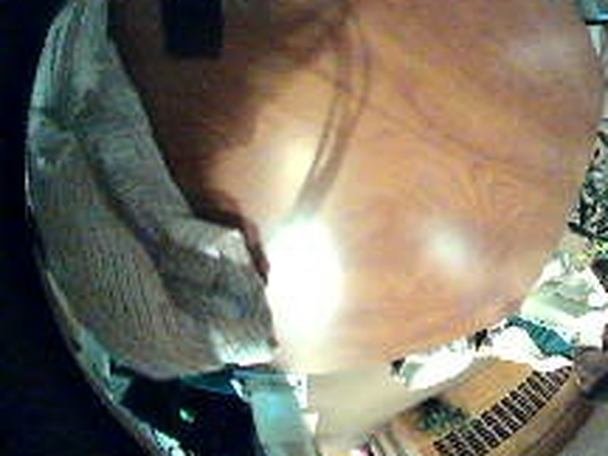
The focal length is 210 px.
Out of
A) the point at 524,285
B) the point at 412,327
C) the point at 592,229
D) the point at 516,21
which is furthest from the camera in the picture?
the point at 592,229

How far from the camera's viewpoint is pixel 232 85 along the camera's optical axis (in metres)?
0.113

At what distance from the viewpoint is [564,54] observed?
55 mm

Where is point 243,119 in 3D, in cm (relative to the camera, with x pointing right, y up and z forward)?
(-4.1, 6.0, 12.3)

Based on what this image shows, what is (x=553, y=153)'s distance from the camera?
0.129m

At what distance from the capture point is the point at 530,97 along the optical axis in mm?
97

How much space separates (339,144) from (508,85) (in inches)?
6.74

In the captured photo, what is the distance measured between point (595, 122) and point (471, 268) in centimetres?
39.6

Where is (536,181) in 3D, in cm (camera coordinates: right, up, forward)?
(28.1, 3.9, 15.1)

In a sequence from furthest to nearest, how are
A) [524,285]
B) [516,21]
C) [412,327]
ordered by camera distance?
[524,285], [412,327], [516,21]

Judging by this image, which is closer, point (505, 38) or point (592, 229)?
point (505, 38)

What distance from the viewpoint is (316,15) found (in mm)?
89

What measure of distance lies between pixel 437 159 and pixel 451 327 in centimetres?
28.8

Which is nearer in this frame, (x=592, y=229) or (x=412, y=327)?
(x=412, y=327)

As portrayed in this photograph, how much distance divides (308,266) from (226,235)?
6.8 centimetres

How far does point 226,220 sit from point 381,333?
0.689 ft

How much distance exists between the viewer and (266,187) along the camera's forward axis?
0.145 m

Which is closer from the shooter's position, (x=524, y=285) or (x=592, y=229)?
(x=524, y=285)

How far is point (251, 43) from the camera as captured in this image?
0.327 feet

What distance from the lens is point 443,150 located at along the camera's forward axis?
0.132 metres

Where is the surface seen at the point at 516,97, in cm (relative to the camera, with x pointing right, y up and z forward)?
(19.0, 11.7, 10.0)

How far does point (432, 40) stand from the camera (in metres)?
0.088

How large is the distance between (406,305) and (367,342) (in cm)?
7.1
